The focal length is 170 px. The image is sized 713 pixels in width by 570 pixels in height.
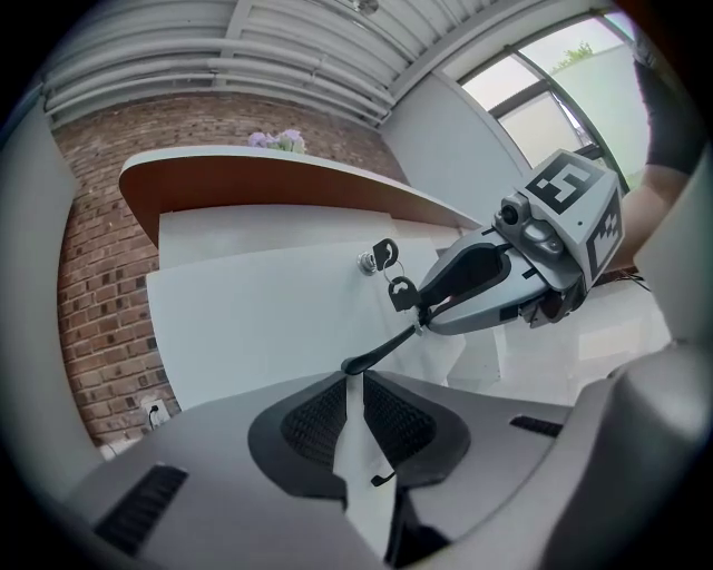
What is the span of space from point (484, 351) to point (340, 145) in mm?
1829

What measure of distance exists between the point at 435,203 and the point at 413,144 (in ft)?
6.739

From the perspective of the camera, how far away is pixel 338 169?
154 millimetres

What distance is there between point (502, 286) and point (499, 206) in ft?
5.933

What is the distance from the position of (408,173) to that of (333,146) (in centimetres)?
101.9

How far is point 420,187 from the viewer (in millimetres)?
1727

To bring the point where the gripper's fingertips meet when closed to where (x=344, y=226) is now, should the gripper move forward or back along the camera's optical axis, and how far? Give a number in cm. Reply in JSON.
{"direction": "forward", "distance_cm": 11.3}

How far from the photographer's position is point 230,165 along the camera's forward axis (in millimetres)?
97

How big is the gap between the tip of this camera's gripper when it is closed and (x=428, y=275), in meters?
0.110

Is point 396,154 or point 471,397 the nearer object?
point 471,397

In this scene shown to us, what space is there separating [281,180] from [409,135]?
2.368 meters

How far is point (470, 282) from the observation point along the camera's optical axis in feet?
0.538

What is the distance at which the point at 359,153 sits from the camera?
1.384 m

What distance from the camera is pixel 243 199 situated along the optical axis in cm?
14.0

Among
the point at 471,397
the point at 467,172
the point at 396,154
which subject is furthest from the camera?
the point at 396,154

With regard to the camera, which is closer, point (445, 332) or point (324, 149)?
point (445, 332)

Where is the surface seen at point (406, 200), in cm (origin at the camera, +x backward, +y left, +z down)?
(-27.1, -8.7, -14.8)

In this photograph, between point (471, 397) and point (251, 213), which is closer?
point (471, 397)

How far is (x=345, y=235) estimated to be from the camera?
0.220 metres

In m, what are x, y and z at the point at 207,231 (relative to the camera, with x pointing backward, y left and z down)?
(-0.121, 0.136, -0.050)

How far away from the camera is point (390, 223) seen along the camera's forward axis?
0.293 meters

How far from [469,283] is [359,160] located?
1.639m

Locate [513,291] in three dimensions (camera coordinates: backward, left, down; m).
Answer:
(-0.098, -0.115, 0.005)

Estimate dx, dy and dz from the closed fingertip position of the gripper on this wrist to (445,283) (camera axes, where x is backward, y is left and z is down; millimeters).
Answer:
(-50, -82, -55)

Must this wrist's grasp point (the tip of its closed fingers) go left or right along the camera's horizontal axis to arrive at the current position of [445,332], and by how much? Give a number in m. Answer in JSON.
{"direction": "right", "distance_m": 0.066}

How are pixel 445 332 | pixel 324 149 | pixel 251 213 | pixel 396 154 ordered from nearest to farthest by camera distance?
pixel 445 332 < pixel 251 213 < pixel 324 149 < pixel 396 154

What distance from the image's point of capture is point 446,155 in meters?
1.405
